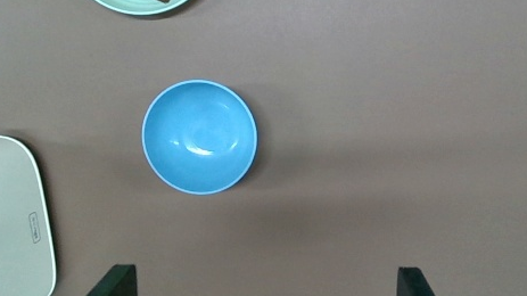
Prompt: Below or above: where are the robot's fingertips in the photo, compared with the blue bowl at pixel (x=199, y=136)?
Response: The robot's fingertips appear below the blue bowl at pixel (x=199, y=136) in the photo.

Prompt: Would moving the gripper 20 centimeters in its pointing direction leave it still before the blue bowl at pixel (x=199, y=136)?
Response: yes

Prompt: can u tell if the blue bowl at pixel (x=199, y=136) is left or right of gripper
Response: To bring the tool in line with the blue bowl at pixel (x=199, y=136), nudge it left.

